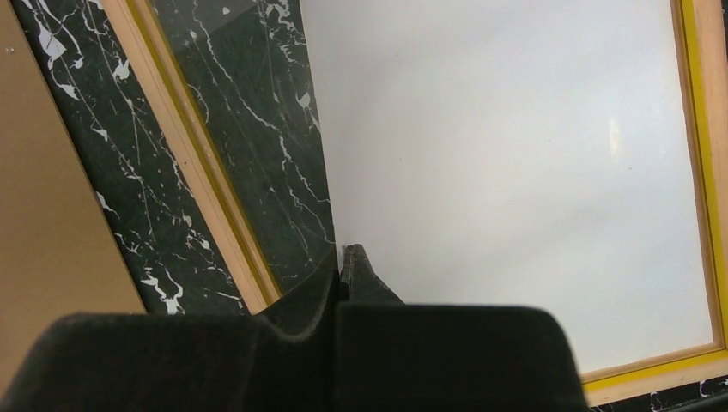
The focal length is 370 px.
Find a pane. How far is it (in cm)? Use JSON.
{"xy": [509, 171], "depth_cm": 25.6}
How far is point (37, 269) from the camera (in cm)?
28.9
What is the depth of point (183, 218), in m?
0.274
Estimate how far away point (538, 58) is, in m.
0.236
